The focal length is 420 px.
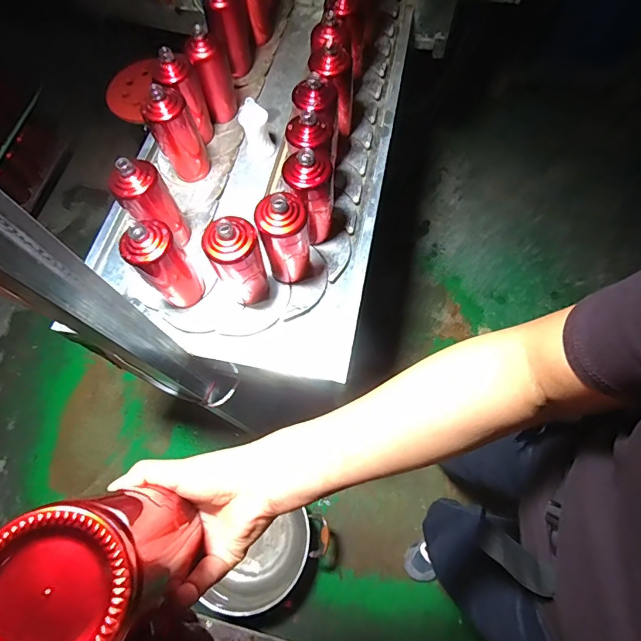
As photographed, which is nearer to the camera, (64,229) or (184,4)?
(184,4)

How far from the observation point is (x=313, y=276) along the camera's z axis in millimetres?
814

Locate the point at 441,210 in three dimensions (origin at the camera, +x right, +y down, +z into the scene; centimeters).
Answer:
(49.1, -44.6, 168.9)

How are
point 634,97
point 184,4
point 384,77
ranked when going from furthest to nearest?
point 634,97 → point 184,4 → point 384,77

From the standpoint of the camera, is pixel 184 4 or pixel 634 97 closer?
pixel 184 4

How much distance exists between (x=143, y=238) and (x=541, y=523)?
0.623m

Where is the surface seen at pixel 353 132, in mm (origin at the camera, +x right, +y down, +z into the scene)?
(74, -431, 953)

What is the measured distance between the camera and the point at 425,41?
45.43 inches

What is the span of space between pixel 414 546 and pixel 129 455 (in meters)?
0.975

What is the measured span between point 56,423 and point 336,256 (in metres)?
1.362

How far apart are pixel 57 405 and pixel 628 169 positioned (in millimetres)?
2449

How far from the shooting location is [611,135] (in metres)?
1.651

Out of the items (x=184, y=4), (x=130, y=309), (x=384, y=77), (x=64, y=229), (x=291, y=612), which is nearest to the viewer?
(x=130, y=309)

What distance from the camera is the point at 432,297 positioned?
155.1 centimetres

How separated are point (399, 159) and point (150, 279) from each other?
143.8cm

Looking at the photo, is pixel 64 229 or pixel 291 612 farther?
pixel 64 229

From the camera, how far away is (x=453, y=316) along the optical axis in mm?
1523

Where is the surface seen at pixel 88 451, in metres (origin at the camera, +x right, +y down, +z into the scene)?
(-0.892, 0.504, 1.603)

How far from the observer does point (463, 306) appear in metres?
1.536

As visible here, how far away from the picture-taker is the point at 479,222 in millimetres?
1654

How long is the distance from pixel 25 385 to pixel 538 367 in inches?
68.40

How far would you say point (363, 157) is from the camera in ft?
2.971

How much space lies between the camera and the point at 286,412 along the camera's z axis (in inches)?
36.20
